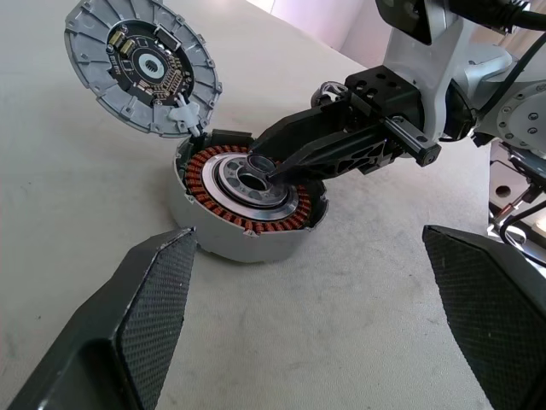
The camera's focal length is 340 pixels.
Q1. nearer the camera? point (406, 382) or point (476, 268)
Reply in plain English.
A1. Point (476, 268), by the look of it.

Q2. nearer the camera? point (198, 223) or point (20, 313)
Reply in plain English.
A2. Point (20, 313), by the look of it.

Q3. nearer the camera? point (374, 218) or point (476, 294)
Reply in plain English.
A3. Point (476, 294), by the look of it.

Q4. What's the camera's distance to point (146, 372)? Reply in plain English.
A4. 66 mm, roughly.

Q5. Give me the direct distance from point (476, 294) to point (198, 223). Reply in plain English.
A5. Best guess: 124 mm.

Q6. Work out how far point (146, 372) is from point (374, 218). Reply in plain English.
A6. Around 222 mm.

